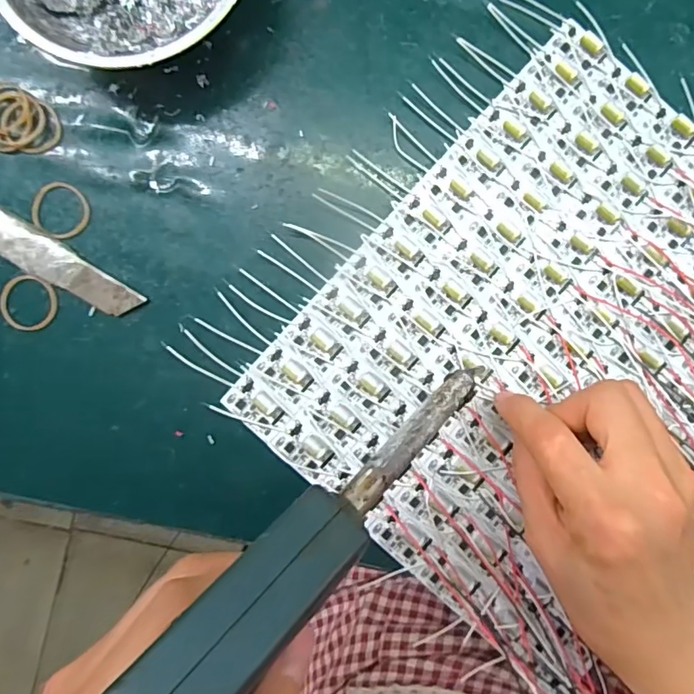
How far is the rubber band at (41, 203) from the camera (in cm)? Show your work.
Opposite edges: (29, 211), (91, 211)
Physical size ≈ 3.4 cm
Apparent size = 91 − 29 = 62 px
Focal length ≈ 520 px
Distance = focal length × physical size ÷ apparent size = 520 × 3.4 ÷ 62 = 28.5 cm
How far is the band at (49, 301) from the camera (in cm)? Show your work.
Opposite edges: (0, 304), (59, 304)
Physical size ≈ 3.3 cm
Apparent size = 59 − 0 = 59 px
Distance = focal length × physical size ÷ apparent size = 520 × 3.3 ÷ 59 = 29.1 cm
